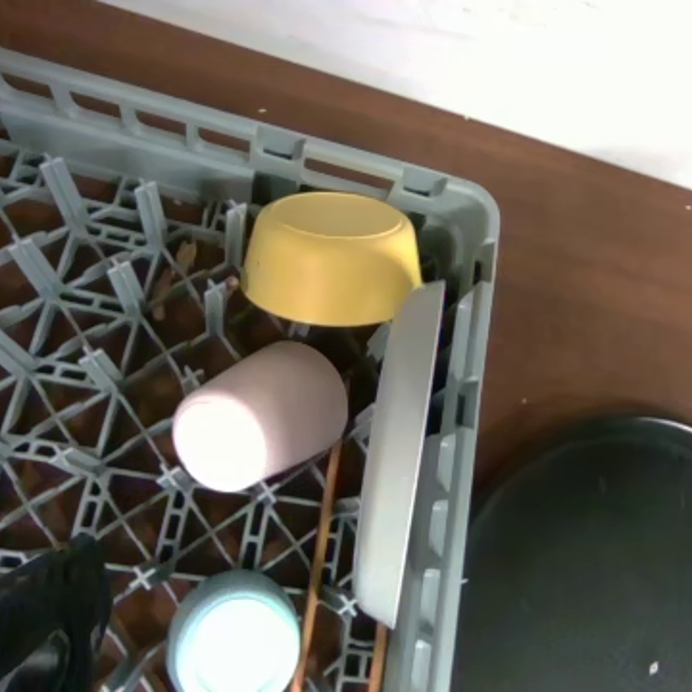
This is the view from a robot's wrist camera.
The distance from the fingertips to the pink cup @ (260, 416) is 9.8in.
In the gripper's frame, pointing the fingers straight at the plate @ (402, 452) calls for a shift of 0.3in left and 3.5in down.
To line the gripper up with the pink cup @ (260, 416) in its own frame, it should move 3.3in left and 4.2in down.
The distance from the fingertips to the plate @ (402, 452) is 7.0in.
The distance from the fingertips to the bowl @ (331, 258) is 11.3in.
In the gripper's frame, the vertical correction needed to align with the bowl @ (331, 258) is 1.6in down.
